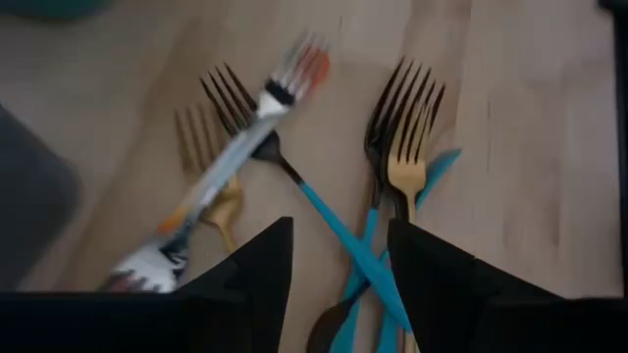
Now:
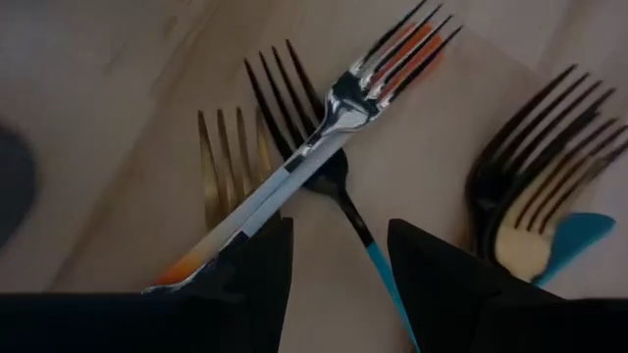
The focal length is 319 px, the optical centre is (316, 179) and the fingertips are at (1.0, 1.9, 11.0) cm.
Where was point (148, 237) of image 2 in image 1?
[146, 199]
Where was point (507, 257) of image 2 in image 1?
[398, 182]
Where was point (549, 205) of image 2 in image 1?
[414, 144]
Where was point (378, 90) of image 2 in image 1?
[290, 87]
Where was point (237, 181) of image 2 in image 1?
[204, 152]
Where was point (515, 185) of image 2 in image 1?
[391, 136]
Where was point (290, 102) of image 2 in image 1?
[233, 102]
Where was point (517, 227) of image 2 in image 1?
[399, 163]
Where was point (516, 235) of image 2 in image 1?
[400, 168]
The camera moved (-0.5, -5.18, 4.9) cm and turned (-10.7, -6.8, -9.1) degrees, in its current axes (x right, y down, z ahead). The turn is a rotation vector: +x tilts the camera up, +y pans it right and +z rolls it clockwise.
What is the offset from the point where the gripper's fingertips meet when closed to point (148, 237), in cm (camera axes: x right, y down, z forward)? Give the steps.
In image 1: (146, 199)
Lens distortion: small
With the camera's turn undone = (146, 199) rotated by (10.7, 6.8, 9.1) degrees = (194, 117)
Disparity in y = 117 - 237 = -120 px
Pixels from centre = 117 - 179 = -62 px
Depth = (focal length * move down - pixels from centre * move ahead) / disparity = (319 * (-5.18) - (-62) * 4.9) / (-120) = (-1652.42 - (-303.8)) / (-120) = -1348.62 / (-120) = 11.2 cm
Right of the camera = (x - centre x) * depth / focal length = (148 - 316) * 11.2 / 319 = -5.9 cm
Down from the camera = (y - centre y) * depth / focal length = (237 - 179) * 11.2 / 319 = 2.0 cm
Offset = (right, down, depth) - fingertips = (-5.9, 2.0, 11.2) - (1.0, 1.9, 11.0) = (-6.9, 0.1, 0.2) cm
If I closed now, would that point be between the fingertips? no
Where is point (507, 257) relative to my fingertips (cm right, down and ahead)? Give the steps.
In image 1: (398, 182)
Lens distortion: small
With the camera's turn undone = (398, 182) rotated by (10.7, 6.8, 9.1) degrees = (444, 138)
Disparity in y = 138 - 257 = -119 px
Pixels from centre = 138 - 179 = -41 px
Depth = (focal length * move down - pixels from centre * move ahead) / disparity = (319 * (-5.18) - (-41) * 4.9) / (-119) = (-1652.42 - (-200.9)) / (-119) = -1451.52 / (-119) = 12.2 cm
Right of the camera = (x - centre x) * depth / focal length = (507 - 316) * 12.2 / 319 = 7.3 cm
Down from the camera = (y - centre y) * depth / focal length = (257 - 179) * 12.2 / 319 = 3.0 cm
Offset = (right, down, depth) - fingertips = (7.3, 3.0, 12.2) - (1.0, 1.9, 11.0) = (6.3, 1.1, 1.2) cm
If I closed now, would that point be between the fingertips? no
